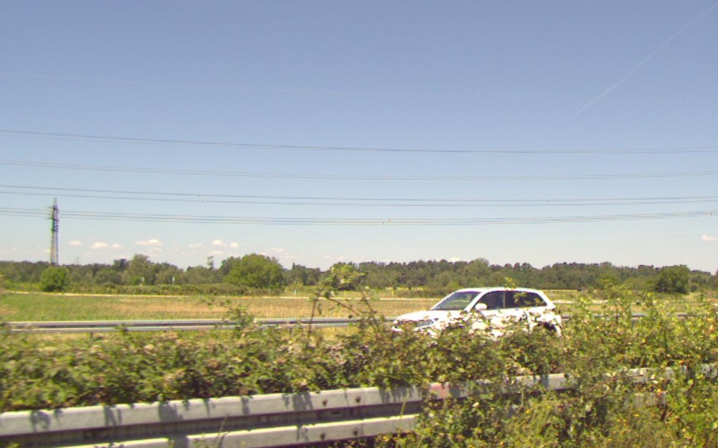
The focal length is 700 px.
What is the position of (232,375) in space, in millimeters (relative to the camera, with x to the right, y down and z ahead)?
(-728, 844, 4104)

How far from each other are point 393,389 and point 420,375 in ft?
0.74

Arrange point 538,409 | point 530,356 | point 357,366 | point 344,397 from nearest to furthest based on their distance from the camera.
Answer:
point 538,409 → point 344,397 → point 357,366 → point 530,356

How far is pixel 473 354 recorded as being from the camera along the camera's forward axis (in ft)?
15.3

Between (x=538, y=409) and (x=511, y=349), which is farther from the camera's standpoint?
(x=511, y=349)

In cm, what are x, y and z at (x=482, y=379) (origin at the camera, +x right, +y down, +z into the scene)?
(82, 99, 459)

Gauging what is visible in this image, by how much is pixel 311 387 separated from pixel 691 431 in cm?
315

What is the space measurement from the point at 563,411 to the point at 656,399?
3.51ft

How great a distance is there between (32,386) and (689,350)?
463 centimetres

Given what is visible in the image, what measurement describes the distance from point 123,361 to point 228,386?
23.3 inches

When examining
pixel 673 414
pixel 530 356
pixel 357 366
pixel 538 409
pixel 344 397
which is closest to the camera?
pixel 538 409

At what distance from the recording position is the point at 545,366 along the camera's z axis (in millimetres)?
5124

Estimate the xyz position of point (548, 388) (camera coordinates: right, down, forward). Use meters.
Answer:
(1.33, 1.10, 4.79)

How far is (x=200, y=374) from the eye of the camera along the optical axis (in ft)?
13.0

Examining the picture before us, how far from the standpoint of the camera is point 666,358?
5666 millimetres

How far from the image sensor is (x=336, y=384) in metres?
4.46

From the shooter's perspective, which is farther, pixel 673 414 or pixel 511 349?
pixel 673 414

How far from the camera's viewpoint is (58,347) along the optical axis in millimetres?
3386

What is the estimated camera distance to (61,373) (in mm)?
3793

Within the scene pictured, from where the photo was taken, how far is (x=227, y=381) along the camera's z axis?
4107 mm

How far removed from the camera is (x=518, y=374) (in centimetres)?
477

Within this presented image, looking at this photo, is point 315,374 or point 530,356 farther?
point 530,356

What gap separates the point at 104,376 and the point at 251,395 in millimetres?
775
